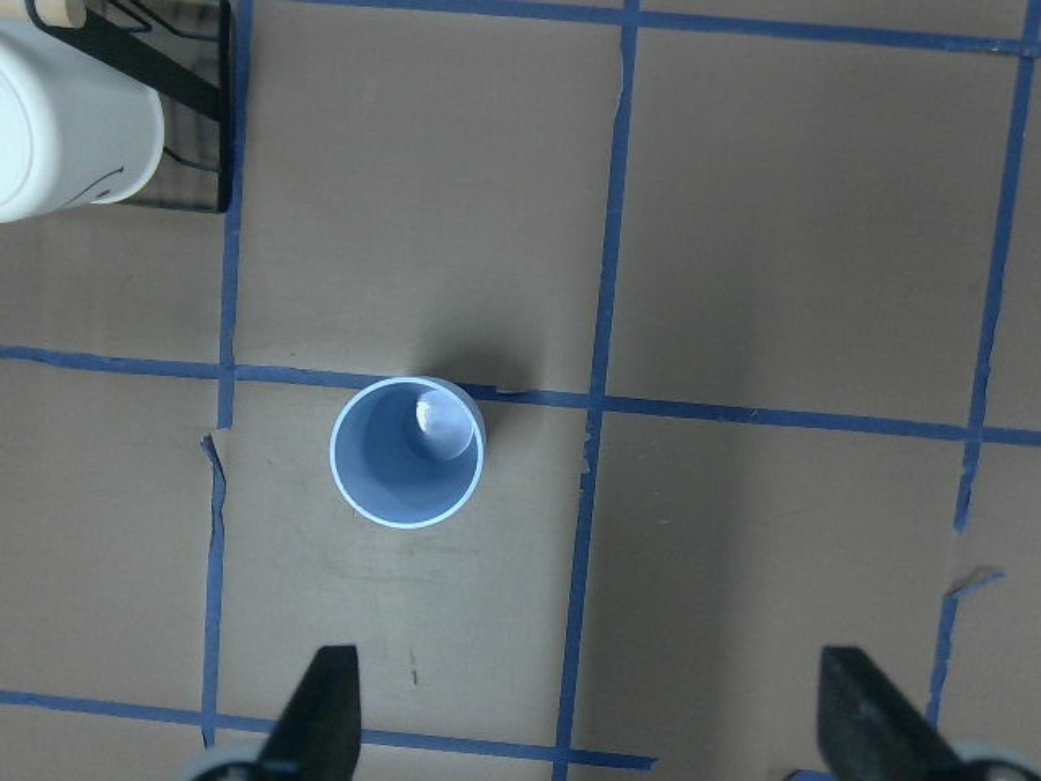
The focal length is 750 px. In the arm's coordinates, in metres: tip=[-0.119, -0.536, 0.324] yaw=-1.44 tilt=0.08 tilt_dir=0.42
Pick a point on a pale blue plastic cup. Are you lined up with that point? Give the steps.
Pale blue plastic cup: at (407, 443)
Going straight down, the gripper lands at: (560, 463)
Gap right in the image ≈ -0.098 m
Gap up in the image ≈ 0.016 m
Image right, in the arm's axes = (cos(yaw), sin(yaw)) = (cos(-1.44), sin(-1.44)) = (0.130, -0.991)
Image up, in the arm's axes = (-sin(yaw), cos(yaw)) = (0.991, 0.130)
Move = gap right × image right + gap up × image up = -0.098 × (0.130, -0.991) + 0.016 × (0.991, 0.130) = (0.003, 0.099) m
New position = tip + move = (-0.119, -0.536) + (0.003, 0.099) = (-0.116, -0.437) m
Length of the move = √(0.003² + 0.099²) = 0.099 m
Lined up (within 0.02 m)? 0.099 ≥ 0.02, so no
